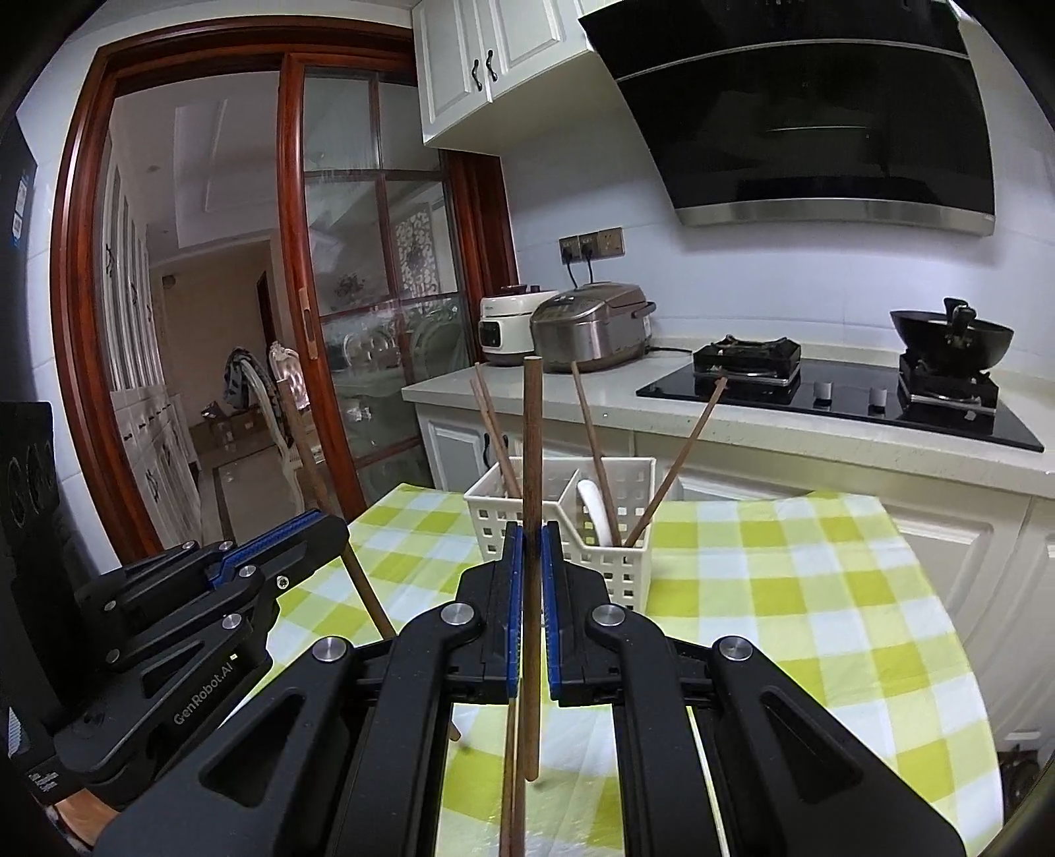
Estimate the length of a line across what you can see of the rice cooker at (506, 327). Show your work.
Real size ≈ 24.9 cm
Endpoints: (492, 363), (522, 290)
Size in pixels = sqrt((522 - 492)^2 + (363 - 290)^2) = 79 px
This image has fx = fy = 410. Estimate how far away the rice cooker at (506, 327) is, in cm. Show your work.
Depth = focal length * real size / size in pixels = 410 * 24.9 / 79 = 129.2 cm
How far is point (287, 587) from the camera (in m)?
0.12
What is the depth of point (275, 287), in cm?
387.9
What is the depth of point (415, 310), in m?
1.41
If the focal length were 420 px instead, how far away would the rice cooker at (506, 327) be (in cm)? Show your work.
Depth = focal length * real size / size in pixels = 420 * 24.9 / 79 = 132.4 cm
